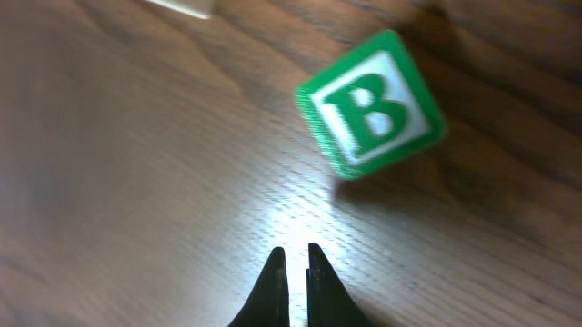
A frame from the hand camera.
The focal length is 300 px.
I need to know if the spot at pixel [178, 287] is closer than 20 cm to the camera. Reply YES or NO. YES
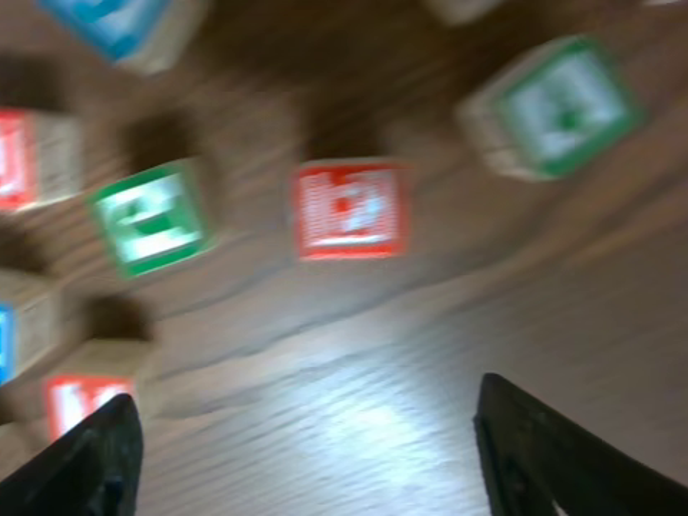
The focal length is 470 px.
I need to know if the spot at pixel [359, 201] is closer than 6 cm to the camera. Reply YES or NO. NO
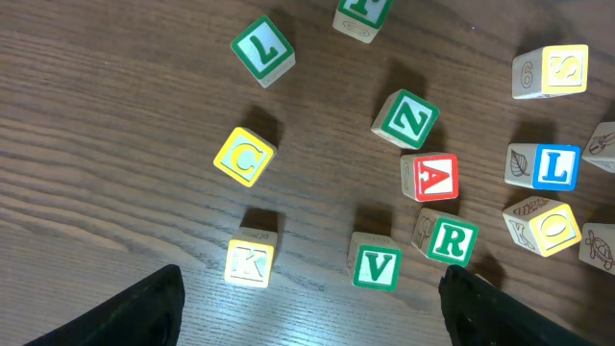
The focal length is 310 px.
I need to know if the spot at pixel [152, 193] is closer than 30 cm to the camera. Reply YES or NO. YES
